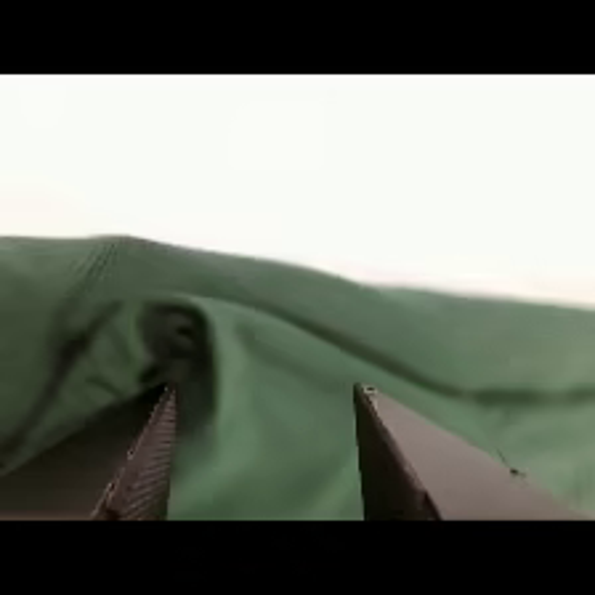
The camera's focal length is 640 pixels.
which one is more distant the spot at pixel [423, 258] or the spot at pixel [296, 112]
the spot at pixel [423, 258]

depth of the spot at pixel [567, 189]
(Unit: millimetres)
295 mm

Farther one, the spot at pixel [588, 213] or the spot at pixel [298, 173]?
the spot at pixel [588, 213]

